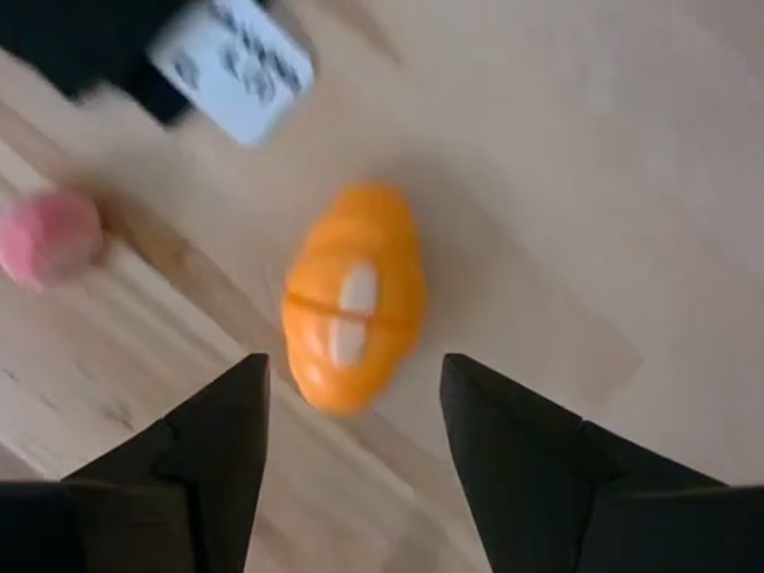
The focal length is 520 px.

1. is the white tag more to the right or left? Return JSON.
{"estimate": "left"}
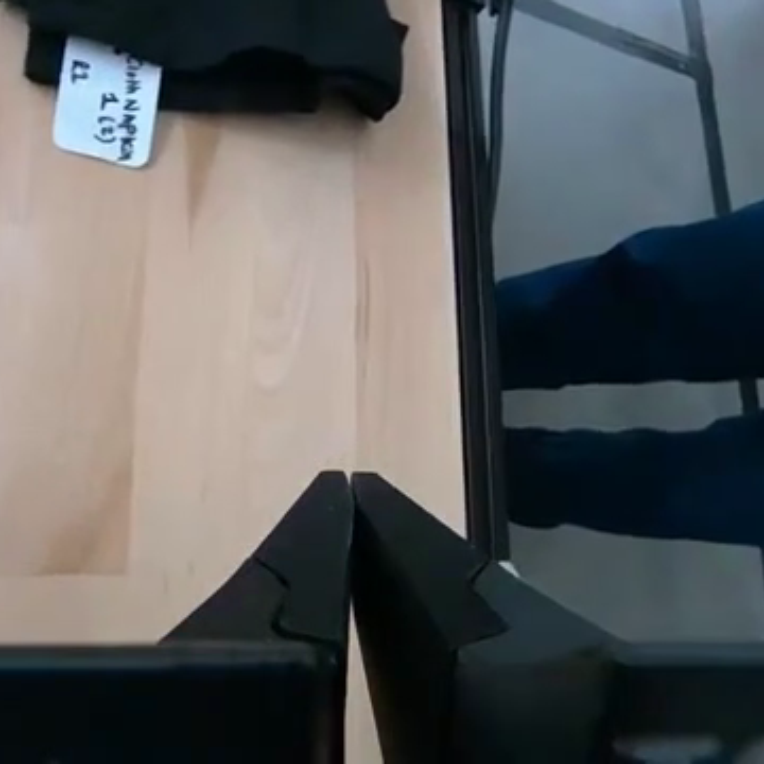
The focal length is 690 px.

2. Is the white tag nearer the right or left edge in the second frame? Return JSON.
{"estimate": "left"}
